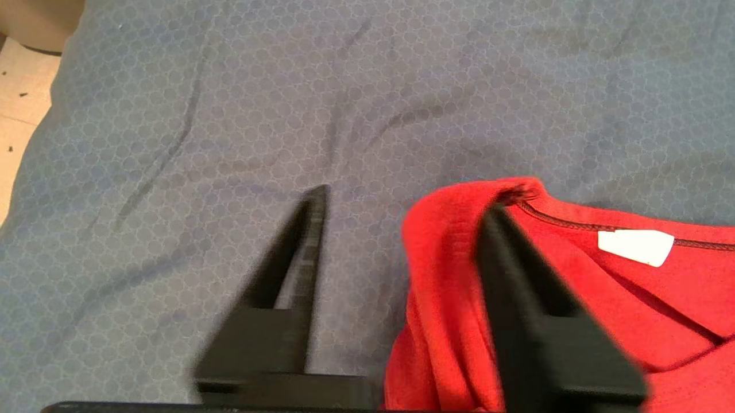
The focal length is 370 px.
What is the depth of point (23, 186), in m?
0.169
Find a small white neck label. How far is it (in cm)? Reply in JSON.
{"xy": [644, 245], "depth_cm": 16.4}
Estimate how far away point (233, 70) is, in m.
0.183
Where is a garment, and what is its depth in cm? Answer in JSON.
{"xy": [662, 307], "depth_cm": 16.6}
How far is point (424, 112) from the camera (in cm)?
19.4
